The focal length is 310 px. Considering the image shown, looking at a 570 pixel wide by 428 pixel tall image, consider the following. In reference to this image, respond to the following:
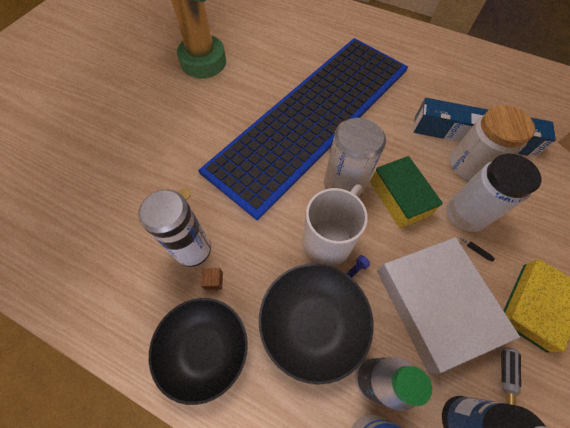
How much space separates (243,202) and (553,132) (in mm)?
504

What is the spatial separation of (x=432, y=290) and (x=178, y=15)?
1.887ft

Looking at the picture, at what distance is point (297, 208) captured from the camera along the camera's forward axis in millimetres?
487

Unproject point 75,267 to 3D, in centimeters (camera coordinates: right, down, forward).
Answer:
(-29.9, 7.5, 44.3)

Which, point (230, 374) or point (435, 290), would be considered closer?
point (230, 374)

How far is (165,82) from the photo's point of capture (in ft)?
1.980

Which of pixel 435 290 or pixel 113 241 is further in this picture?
pixel 113 241

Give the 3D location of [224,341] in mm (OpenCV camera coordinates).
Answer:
(-77, 162, 398)

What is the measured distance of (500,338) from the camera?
0.371 metres

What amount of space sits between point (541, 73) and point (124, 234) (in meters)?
0.830

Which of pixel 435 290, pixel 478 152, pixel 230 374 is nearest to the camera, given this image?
pixel 230 374

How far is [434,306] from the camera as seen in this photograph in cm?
38.7

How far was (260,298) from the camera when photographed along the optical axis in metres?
0.426

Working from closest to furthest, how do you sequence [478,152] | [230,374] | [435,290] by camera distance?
[230,374] → [435,290] → [478,152]

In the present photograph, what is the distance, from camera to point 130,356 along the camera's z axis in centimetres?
39.4

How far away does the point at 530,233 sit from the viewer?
47.1 centimetres

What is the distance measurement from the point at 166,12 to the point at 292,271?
0.660 meters

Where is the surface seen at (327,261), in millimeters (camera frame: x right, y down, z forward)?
(58, 65, 426)

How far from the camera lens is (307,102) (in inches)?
22.08

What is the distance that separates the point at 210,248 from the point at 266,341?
0.153 metres

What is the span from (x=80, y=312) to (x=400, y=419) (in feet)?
1.399

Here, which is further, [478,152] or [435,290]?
[478,152]

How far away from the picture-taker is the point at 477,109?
51.6cm
